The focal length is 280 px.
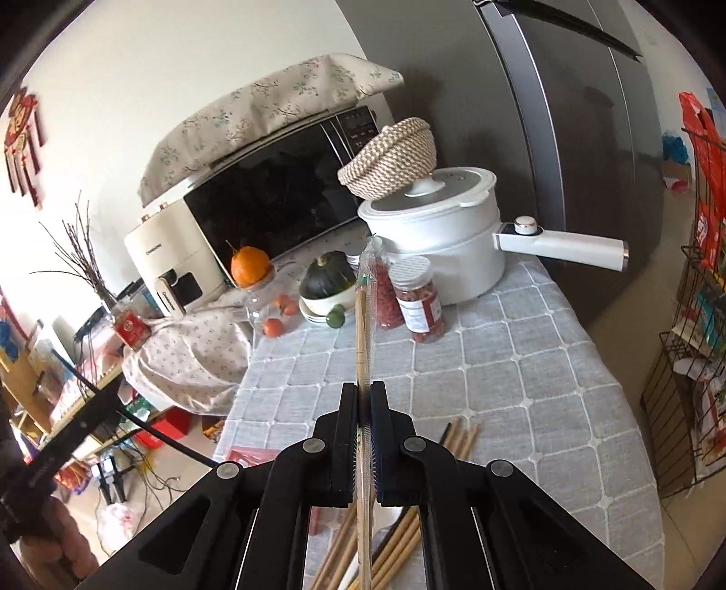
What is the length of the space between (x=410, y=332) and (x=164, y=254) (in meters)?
0.601

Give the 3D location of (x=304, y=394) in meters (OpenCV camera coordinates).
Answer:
(-0.095, 0.117, 0.421)

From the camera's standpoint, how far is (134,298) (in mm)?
630

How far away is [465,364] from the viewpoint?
353 mm

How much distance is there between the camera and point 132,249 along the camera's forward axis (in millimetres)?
518

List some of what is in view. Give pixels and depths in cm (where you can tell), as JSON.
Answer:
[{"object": "green squash", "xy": [327, 282], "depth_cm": 48.7}, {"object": "basket", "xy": [247, 454]}, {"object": "long handle", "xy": [571, 246], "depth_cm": 29.1}, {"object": "clear wrapper", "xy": [363, 318]}]

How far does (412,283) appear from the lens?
34.8cm

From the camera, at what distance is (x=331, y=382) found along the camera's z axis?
420 millimetres

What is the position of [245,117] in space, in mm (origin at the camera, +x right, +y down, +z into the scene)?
(-231, -391, 401)

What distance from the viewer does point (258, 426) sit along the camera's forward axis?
0.398 m

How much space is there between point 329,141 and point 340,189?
11.2cm

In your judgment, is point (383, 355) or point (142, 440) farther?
point (142, 440)

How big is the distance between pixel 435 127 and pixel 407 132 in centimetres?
35.6

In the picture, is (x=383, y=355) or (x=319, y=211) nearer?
(x=383, y=355)

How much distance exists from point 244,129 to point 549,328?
628 mm

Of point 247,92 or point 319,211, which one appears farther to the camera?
point 319,211

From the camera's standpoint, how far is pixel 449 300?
426 mm

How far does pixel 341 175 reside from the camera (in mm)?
420
